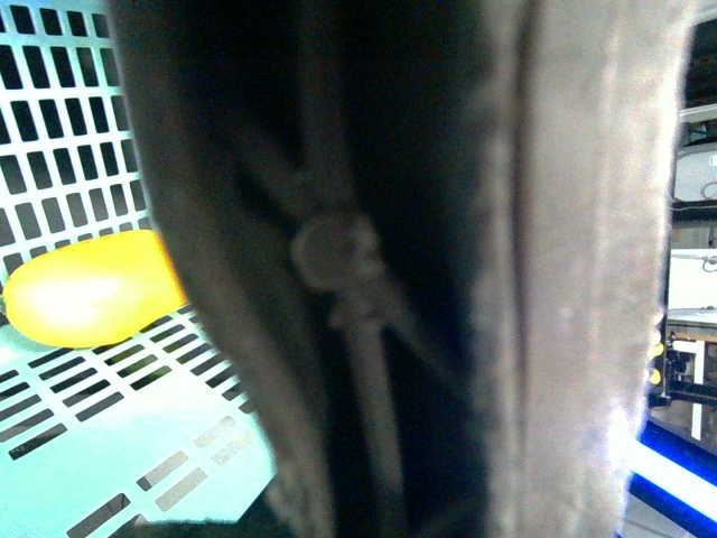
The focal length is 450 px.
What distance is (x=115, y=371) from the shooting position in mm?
257

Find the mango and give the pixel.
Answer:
(95, 287)

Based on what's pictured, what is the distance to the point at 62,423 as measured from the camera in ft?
0.750

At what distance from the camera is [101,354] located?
268mm

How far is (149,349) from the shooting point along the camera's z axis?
10.72 inches

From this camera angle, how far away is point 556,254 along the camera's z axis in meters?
0.084

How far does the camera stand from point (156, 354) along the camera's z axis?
0.270m

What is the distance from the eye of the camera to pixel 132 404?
0.793ft
